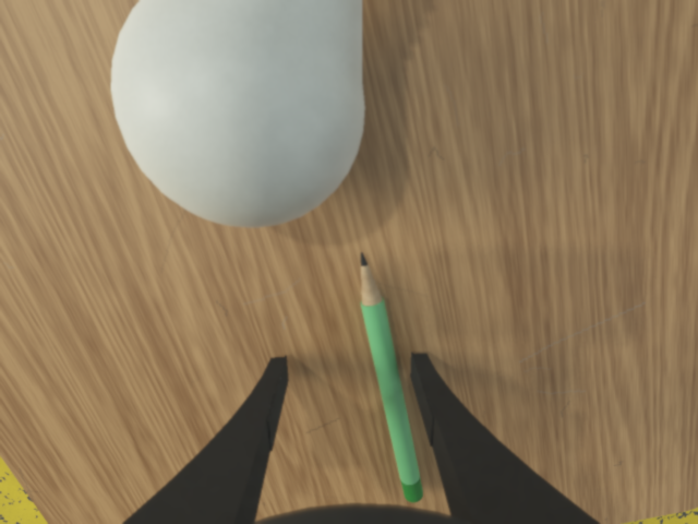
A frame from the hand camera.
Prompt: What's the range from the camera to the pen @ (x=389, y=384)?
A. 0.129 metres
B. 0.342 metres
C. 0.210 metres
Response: A. 0.129 metres

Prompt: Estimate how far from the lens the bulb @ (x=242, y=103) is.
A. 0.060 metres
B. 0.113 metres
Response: A. 0.060 metres

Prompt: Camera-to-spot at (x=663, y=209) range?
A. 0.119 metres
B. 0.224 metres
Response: A. 0.119 metres

